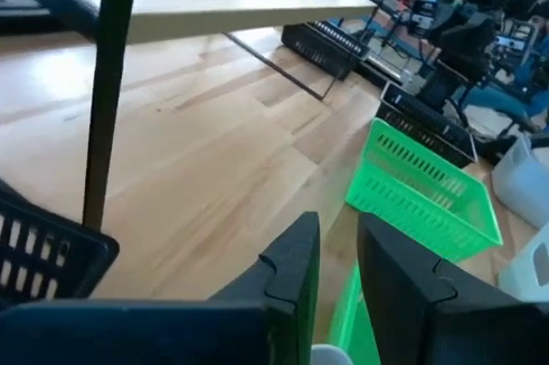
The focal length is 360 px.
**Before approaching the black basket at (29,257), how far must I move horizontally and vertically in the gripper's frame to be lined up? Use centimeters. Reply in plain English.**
To center the black basket at (29,257) on the tool axis, the gripper moves 13.5 centimeters left and 3.6 centimeters down.

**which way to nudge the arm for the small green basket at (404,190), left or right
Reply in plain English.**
With the gripper as reference, the small green basket at (404,190) sits to the right.

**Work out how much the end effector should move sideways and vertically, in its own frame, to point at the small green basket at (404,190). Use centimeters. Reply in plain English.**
The in-plane displacement from the gripper axis to the small green basket at (404,190) amounts to 7.3 centimeters right and 7.6 centimeters down.

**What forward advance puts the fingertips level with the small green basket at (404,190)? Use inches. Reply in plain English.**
Ignoring sideways offset, the small green basket at (404,190) is ahead of the fingertips along the approach axis by 8.1 inches.

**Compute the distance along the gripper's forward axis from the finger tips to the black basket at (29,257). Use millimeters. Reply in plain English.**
Counting only the direction the gripper points, the black basket at (29,257) is ahead of the jaw tips by 39 millimeters.

